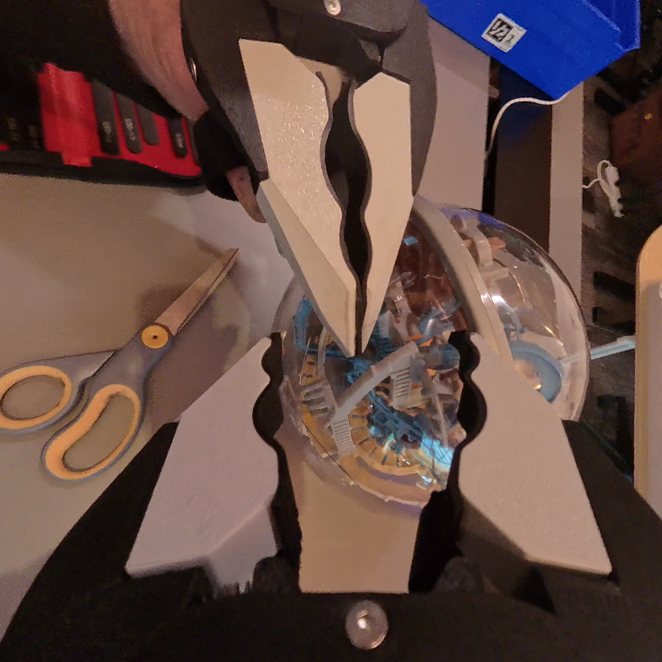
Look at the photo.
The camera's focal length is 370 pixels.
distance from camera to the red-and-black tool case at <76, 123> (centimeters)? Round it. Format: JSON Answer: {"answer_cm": 30}
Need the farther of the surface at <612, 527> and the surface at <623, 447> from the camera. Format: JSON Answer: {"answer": "surface at <623, 447>"}
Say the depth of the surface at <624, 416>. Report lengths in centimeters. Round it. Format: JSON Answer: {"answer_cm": 149}
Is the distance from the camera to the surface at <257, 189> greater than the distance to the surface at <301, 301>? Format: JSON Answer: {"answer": false}
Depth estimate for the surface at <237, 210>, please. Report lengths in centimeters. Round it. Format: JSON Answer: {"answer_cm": 34}
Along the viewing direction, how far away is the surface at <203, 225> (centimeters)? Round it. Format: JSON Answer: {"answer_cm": 32}
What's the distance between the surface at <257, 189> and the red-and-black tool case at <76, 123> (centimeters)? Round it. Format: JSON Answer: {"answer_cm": 25}
